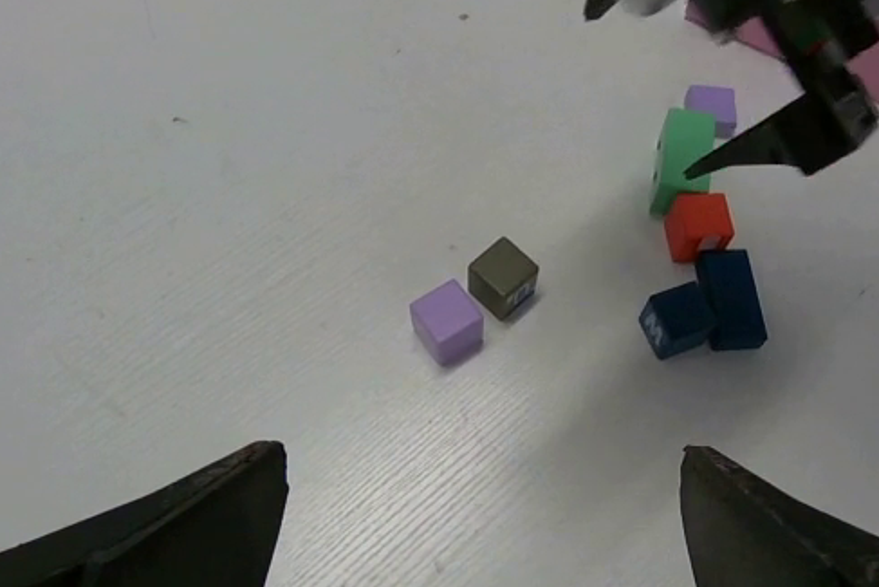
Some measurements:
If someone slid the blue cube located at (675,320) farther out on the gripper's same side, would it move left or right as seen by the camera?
right

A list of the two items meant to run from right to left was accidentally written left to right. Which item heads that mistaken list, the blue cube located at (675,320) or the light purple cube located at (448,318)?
the light purple cube

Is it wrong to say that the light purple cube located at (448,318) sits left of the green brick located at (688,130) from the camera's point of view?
no

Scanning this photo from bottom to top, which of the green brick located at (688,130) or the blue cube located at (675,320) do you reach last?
the green brick

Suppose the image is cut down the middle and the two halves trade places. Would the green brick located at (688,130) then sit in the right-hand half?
no

